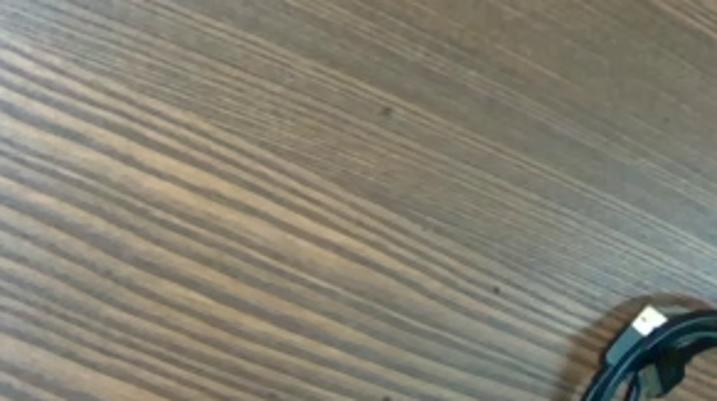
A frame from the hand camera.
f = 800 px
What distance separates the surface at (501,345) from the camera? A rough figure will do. 31 centimetres.
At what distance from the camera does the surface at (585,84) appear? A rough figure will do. 31 centimetres.
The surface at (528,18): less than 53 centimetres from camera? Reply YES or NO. YES.
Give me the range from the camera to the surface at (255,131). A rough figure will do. 28 centimetres.
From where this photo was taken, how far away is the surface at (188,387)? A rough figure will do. 29 centimetres.
